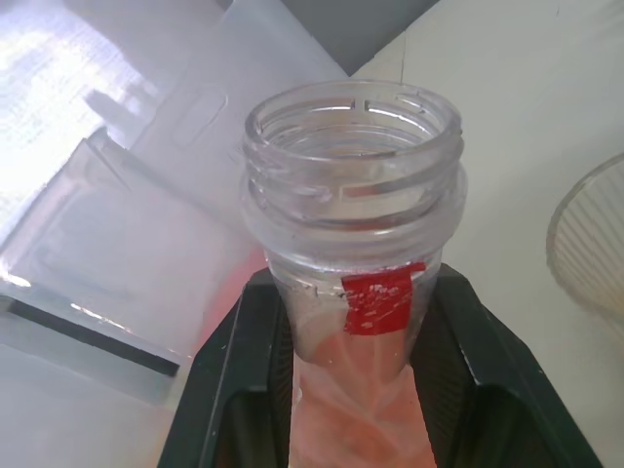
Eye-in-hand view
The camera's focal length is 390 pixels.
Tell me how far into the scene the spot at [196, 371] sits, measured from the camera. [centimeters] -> 6 centimeters or so.
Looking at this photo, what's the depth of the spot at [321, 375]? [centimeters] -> Around 8 centimeters.
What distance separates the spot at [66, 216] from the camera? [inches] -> Somewhere near 13 inches.
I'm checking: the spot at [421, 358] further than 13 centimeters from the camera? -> no
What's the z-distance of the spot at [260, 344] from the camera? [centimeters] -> 6 centimeters or so.
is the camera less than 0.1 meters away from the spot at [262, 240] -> yes
